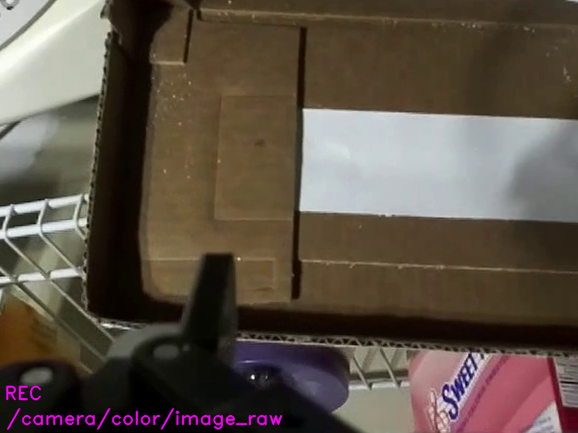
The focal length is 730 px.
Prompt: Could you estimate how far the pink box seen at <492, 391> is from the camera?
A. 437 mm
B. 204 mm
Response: A.

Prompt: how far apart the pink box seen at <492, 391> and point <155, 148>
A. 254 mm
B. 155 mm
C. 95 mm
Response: A.

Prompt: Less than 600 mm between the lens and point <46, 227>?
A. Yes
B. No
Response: A.

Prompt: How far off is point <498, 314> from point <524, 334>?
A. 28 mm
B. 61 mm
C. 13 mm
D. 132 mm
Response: C.

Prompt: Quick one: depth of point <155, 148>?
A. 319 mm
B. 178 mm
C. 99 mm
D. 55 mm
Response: A.

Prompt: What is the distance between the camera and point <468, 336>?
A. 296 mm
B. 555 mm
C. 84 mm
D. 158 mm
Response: A.

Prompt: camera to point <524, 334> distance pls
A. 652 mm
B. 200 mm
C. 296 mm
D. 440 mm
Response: C.

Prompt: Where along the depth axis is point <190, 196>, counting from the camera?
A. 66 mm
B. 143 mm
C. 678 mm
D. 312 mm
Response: D.

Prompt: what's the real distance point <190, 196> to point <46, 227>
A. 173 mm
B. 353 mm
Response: A.

